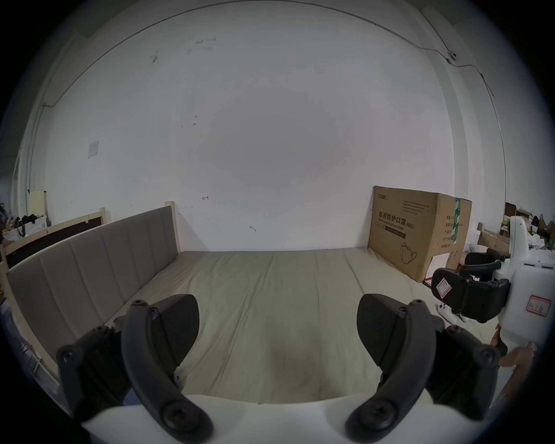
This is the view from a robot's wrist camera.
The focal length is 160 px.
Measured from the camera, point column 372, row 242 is 1175 mm away.
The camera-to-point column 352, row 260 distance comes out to 999 mm.
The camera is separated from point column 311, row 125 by 996 mm.
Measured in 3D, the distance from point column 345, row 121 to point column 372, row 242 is 958 mm.
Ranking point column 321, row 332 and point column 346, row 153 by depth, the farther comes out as point column 346, row 153.
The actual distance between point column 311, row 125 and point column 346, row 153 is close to 321 mm.
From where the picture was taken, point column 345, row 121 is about 995 mm away.
